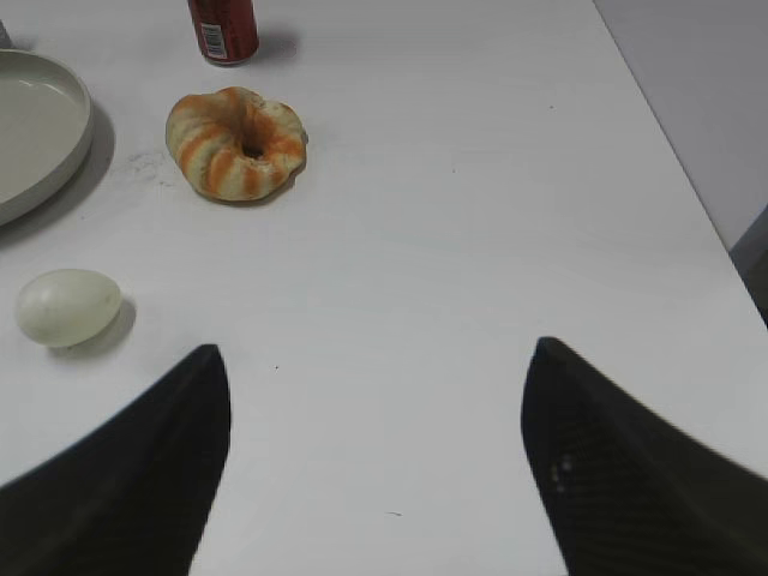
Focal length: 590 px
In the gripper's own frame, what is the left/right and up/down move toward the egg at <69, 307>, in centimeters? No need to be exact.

left 17 centimeters, down 9 centimeters

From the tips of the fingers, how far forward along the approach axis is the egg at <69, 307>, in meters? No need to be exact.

0.20 meters

